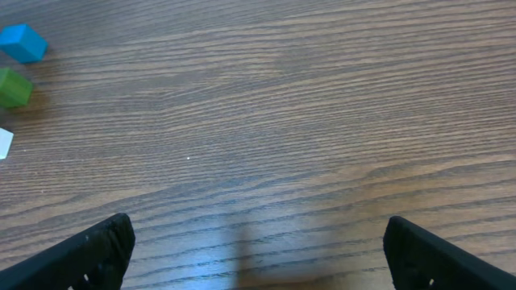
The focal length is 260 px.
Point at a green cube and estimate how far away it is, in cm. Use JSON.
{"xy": [12, 87], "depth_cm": 25.0}
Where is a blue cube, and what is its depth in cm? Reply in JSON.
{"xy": [23, 42], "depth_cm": 27.5}
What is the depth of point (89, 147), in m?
0.231
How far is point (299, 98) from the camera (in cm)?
22.3
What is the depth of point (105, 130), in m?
0.236
